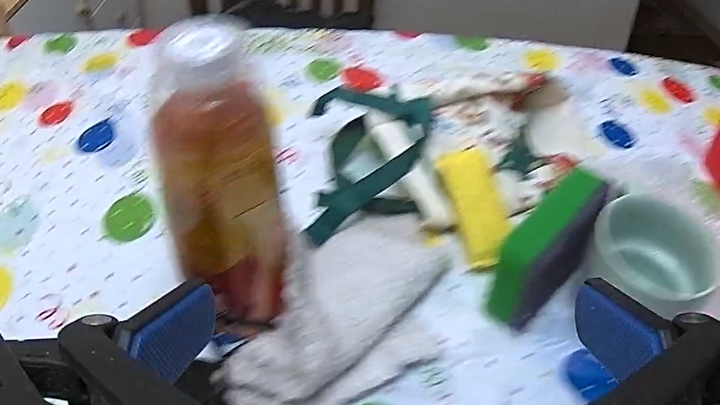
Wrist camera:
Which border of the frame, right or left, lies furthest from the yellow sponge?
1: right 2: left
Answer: 2
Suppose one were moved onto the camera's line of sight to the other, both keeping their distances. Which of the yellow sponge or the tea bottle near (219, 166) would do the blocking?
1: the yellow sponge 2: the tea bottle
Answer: 2
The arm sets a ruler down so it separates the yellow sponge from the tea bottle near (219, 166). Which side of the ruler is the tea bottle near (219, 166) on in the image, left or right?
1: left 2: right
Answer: 1
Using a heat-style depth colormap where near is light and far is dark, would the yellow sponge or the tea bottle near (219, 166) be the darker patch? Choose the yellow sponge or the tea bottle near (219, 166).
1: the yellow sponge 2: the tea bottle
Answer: 1
